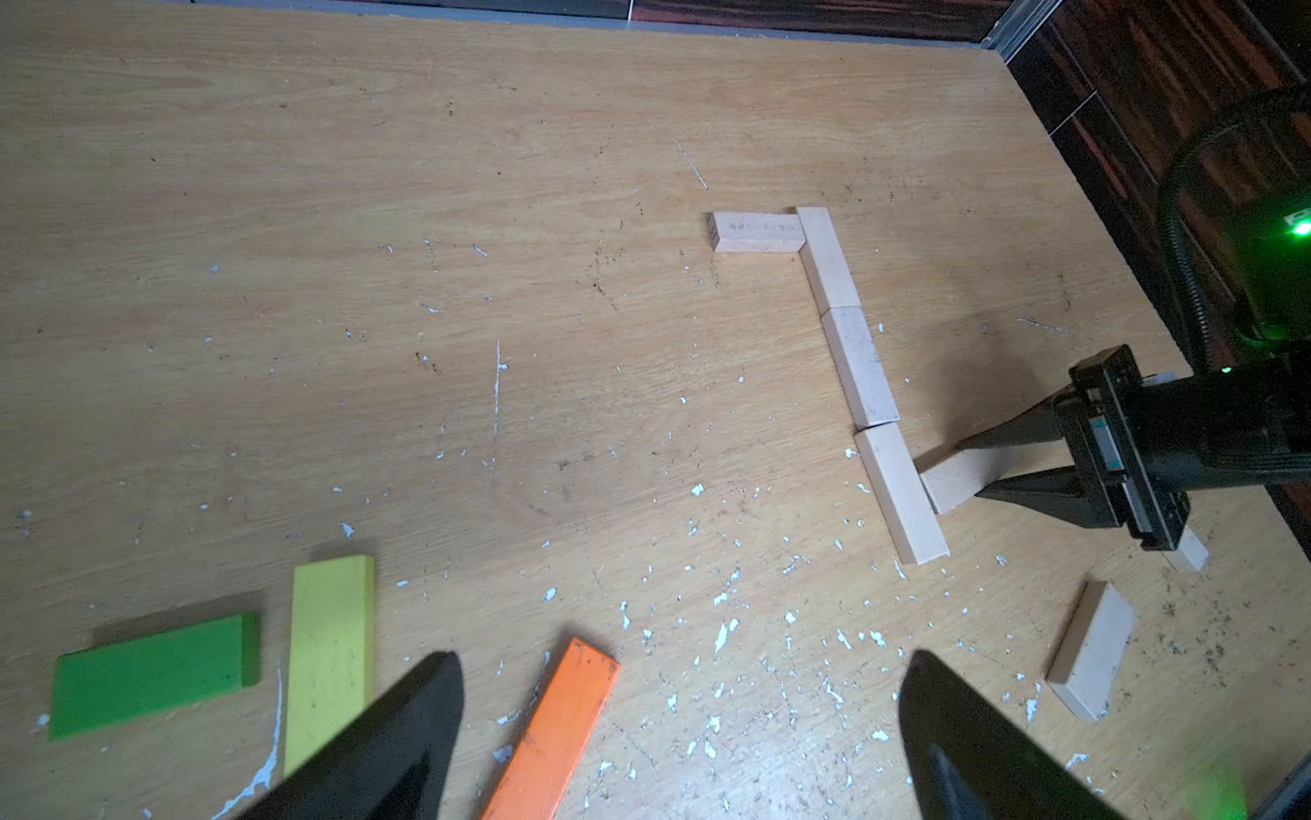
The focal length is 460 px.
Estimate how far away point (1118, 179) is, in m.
0.54
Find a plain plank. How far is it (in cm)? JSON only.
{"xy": [890, 468], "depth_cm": 32.2}
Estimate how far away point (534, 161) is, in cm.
34.1
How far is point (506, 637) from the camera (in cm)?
23.8
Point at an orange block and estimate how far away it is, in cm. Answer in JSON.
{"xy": [530, 793], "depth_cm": 21.0}
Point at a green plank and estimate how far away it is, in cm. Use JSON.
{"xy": [188, 661], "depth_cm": 19.4}
